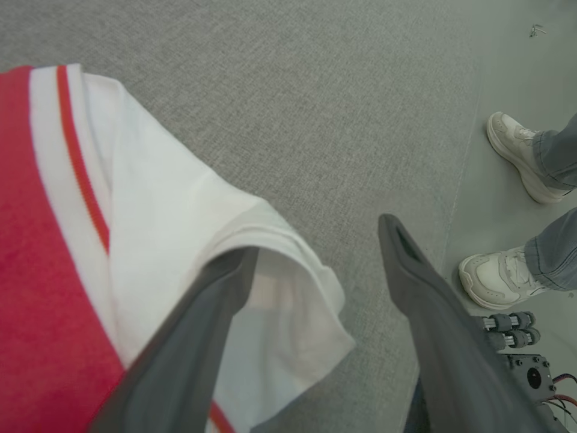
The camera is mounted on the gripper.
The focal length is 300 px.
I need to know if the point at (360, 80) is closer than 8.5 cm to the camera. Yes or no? No
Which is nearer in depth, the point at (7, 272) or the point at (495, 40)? point at (7, 272)
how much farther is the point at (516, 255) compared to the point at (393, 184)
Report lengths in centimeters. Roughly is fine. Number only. 37
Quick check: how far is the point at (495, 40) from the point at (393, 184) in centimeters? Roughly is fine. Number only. 121
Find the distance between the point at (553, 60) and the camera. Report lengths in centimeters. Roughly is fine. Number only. 103
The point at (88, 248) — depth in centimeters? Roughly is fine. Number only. 10
